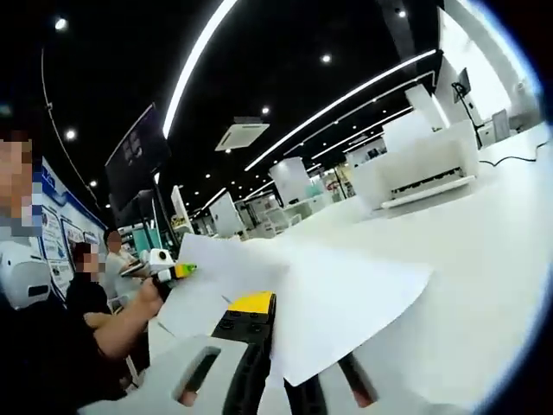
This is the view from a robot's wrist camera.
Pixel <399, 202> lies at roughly 0.37 m from the camera.
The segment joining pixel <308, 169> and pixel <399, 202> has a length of 5.47 m.
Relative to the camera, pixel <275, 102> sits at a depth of 3.18 m.
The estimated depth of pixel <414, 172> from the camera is 0.39 m.
